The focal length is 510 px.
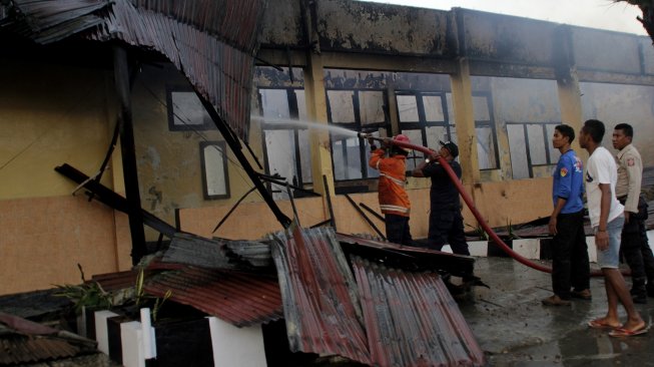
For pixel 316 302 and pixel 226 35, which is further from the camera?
pixel 226 35

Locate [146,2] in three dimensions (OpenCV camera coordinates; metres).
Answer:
(-1.65, -1.65, 4.66)

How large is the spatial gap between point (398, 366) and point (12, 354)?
2289 millimetres

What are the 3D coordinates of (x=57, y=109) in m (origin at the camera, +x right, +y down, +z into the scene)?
(-3.30, -0.90, 6.26)

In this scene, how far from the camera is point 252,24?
6.43 meters

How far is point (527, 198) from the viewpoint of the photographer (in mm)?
10414

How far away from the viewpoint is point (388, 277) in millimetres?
3641

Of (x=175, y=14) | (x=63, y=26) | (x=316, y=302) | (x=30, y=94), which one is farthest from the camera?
(x=30, y=94)

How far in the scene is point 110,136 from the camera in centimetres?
650

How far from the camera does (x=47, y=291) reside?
580 cm

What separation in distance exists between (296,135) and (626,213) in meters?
7.46

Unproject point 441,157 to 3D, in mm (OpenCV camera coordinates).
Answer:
(1288, -288, 5762)

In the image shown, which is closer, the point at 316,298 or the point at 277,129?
the point at 316,298

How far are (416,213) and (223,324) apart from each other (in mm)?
6289

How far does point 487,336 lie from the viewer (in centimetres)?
395

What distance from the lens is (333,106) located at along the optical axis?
1212 cm

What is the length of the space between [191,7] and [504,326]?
4.22m

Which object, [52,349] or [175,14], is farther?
[175,14]

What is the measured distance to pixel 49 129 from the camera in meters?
6.18

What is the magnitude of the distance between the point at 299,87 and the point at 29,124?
6331 mm

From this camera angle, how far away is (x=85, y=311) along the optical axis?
373 cm

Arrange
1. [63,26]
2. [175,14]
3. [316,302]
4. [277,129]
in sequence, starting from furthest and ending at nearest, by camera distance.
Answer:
1. [277,129]
2. [175,14]
3. [63,26]
4. [316,302]

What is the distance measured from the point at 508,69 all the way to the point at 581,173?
6216 millimetres
